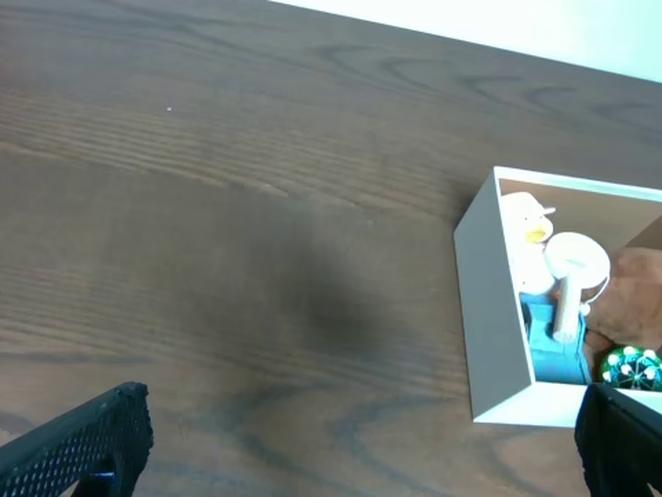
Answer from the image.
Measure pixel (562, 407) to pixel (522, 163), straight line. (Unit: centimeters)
~31.1 cm
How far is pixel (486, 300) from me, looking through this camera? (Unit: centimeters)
~35.3 cm
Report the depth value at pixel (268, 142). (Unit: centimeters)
~49.0 cm
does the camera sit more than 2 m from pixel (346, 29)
nope
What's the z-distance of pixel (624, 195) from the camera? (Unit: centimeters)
~37.8 cm
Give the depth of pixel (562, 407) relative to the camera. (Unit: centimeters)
~30.9 cm
